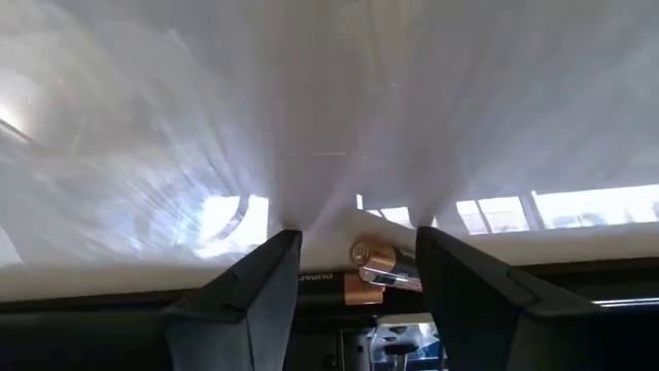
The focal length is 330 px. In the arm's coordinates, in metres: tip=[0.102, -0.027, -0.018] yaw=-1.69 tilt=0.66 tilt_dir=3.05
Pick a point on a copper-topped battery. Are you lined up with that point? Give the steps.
Copper-topped battery: pixel (376, 267)
Spot straight below the gripper: (358, 241)
Error right in the image ~ 0.006 m
Error up in the image ~ -0.007 m
Image right, in the arm's axes = (cos(yaw), sin(yaw)) = (cos(-1.69), sin(-1.69)) = (-0.119, -0.993)
Image up, in the arm's axes = (-sin(yaw), cos(yaw)) = (0.993, -0.119)
Move = error right * image right + error up * image up = 0.006 * (-0.119, -0.993) + (-0.007) * (0.993, -0.119) = (-0.008, -0.005) m
Target = tip + move = (0.102, -0.027) + (-0.008, -0.005) = (0.094, -0.032) m
Length of the move = sqrt((-0.008)**2 + (-0.005)**2) = 0.009 m
Lined up (within 0.02 m)? 0.009 < 0.02, so yes
